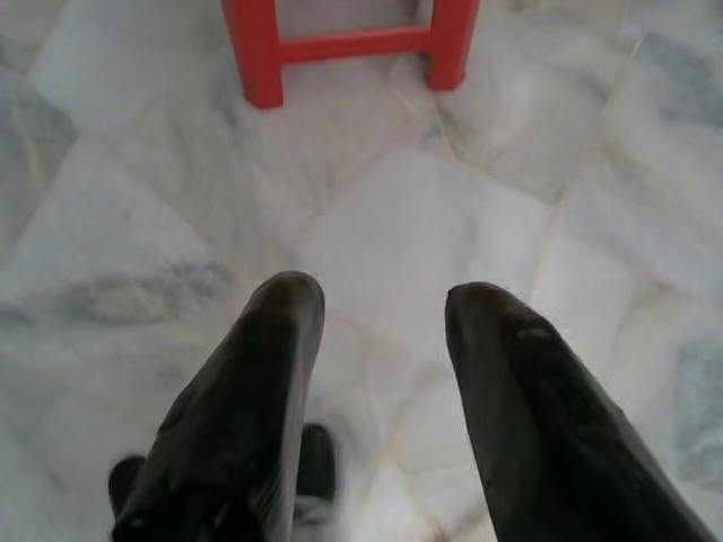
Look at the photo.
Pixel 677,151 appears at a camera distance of 720 mm.
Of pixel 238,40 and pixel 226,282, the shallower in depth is pixel 238,40.
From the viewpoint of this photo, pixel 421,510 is 632 mm away.
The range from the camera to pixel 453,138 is 700 mm.
